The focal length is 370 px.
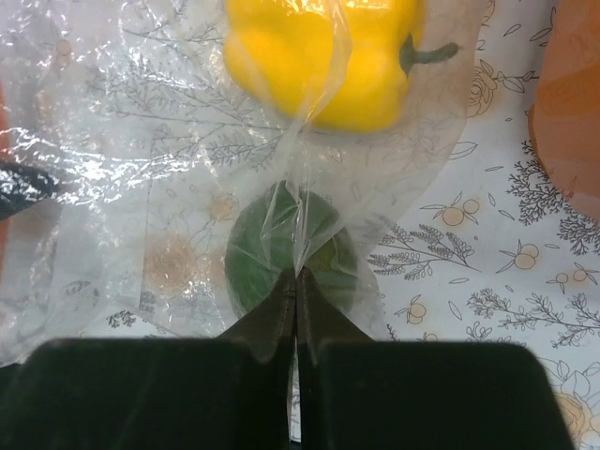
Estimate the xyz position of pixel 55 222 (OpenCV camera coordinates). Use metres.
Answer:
(-0.166, -0.004, 0.248)

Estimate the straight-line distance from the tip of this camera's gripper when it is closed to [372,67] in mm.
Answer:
90

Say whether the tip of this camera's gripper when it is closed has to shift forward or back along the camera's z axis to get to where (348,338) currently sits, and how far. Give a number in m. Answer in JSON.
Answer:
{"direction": "back", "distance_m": 0.072}

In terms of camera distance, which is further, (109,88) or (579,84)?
(109,88)

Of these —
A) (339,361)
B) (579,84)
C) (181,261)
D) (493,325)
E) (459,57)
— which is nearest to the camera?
(339,361)

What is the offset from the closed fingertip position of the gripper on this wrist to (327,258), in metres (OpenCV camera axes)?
(0.015, -0.004, 0.040)

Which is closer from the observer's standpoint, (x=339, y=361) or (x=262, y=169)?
(x=339, y=361)

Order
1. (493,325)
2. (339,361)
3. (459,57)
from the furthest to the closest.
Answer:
1. (493,325)
2. (459,57)
3. (339,361)

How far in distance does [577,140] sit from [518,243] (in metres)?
0.087

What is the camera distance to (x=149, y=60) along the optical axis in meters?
0.215

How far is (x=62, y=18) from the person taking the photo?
218 mm

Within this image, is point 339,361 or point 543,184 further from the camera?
point 543,184

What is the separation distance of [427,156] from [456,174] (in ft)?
0.061

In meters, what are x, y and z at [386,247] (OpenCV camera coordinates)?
(0.051, 0.011, 0.217)

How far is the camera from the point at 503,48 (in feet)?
0.609

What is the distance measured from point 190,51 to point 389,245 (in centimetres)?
16.1

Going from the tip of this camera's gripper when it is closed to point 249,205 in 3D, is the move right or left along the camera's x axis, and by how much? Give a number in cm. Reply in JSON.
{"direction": "left", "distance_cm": 2.9}

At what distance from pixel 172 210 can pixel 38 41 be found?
5.12 inches

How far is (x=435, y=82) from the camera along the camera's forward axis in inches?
7.63

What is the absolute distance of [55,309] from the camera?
26.3 cm

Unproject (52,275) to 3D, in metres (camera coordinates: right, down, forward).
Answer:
(-0.175, 0.032, 0.257)

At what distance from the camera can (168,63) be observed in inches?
8.41

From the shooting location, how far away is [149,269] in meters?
0.244

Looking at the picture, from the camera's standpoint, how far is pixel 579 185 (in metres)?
0.142

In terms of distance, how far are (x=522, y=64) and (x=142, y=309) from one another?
27.0 centimetres

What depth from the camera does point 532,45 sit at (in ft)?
0.601

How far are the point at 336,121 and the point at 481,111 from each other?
0.083m
